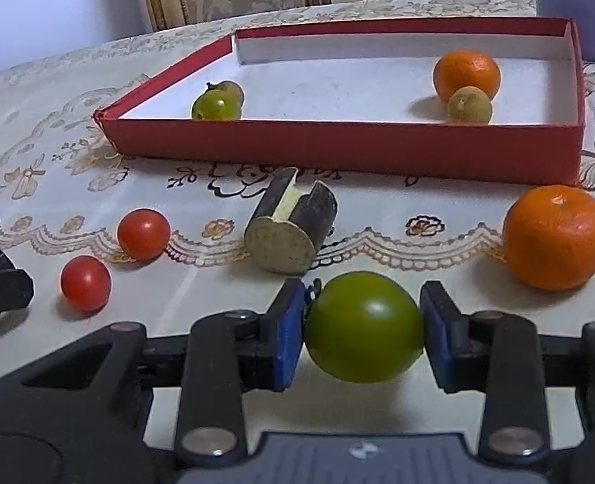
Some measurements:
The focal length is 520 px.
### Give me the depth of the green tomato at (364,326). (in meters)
0.126 m.

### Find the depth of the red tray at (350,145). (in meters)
I'd estimate 0.278 m.

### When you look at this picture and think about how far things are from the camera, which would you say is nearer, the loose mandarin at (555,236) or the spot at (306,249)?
The loose mandarin at (555,236) is in front.

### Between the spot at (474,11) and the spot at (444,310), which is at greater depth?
The spot at (474,11), it's more distant.

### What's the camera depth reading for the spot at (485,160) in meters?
Somewhere near 0.248 m.

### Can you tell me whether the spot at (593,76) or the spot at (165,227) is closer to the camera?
the spot at (165,227)

